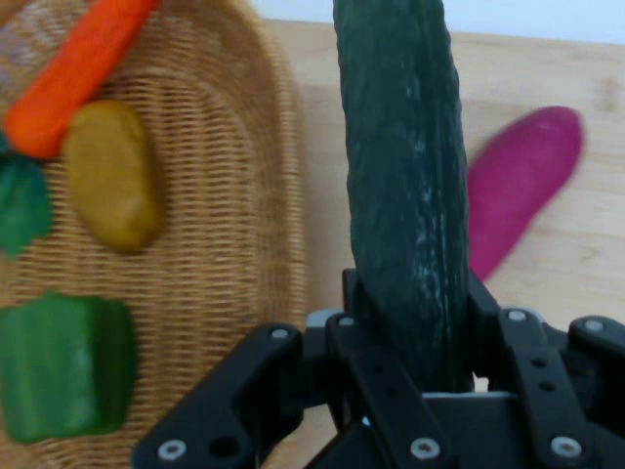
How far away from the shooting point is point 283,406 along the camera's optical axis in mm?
143

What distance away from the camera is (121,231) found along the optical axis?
0.35m

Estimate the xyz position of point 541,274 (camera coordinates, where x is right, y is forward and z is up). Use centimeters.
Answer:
(12.3, 32.0, -2.2)

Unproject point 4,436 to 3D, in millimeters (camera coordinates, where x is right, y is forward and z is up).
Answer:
(-183, 354, -120)

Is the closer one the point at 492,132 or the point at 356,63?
the point at 356,63

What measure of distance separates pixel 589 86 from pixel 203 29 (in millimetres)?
236

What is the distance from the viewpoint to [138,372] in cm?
35.6

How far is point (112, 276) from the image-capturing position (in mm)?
374

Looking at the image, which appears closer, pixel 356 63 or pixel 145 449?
pixel 145 449

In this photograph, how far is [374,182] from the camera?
0.15 metres

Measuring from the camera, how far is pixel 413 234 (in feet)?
0.50

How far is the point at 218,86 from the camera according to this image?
1.270 feet

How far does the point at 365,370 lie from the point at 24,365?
0.859ft

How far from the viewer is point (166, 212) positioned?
375 millimetres

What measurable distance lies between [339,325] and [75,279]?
283mm

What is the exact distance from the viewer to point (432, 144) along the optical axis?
0.15 m

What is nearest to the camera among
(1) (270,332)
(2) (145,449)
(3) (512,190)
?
(2) (145,449)

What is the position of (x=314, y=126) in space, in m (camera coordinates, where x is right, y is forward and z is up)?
(0.001, 0.377, 0.069)

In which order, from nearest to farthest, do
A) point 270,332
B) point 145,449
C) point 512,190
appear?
point 145,449 → point 270,332 → point 512,190

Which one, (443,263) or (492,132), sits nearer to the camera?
(443,263)

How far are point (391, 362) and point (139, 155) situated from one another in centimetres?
27.1

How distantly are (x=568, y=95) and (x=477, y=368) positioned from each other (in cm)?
24.5

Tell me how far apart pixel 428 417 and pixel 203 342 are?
0.27 meters
